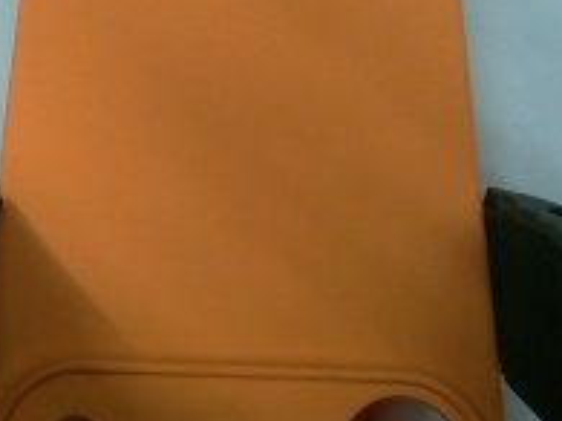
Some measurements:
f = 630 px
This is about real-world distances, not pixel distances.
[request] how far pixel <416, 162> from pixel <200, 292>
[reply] That's roughly 34mm.
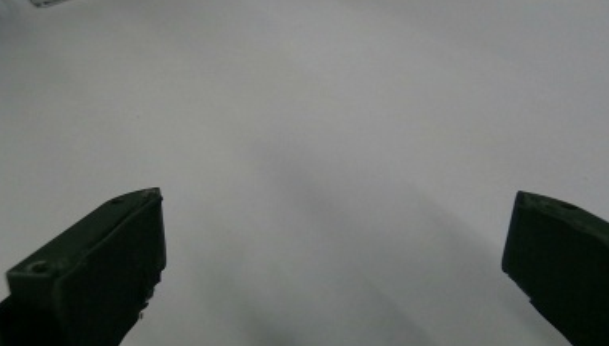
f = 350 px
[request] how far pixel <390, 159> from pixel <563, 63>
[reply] That's roughly 135mm.
